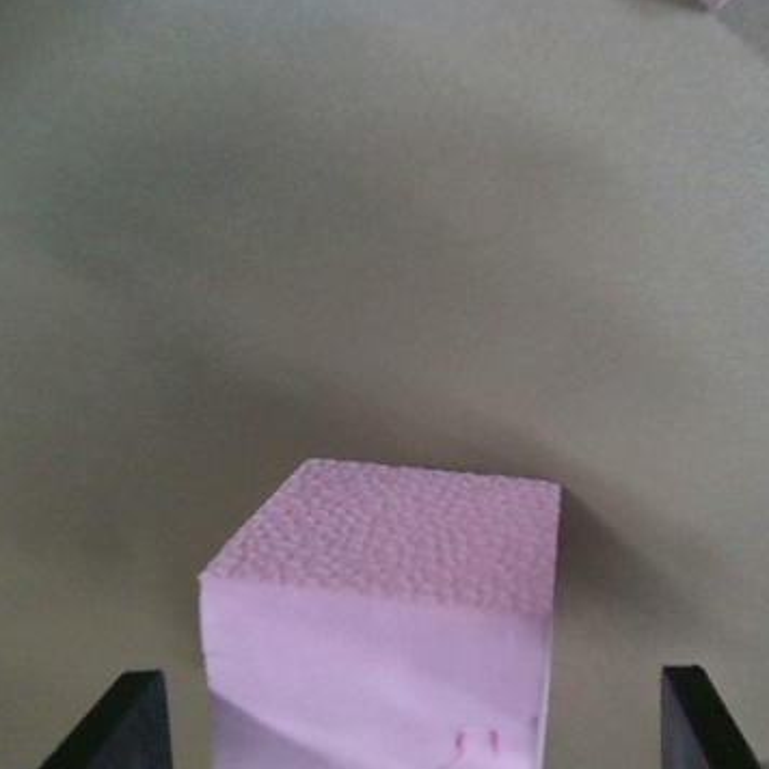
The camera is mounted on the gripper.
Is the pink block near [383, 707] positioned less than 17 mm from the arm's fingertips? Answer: No
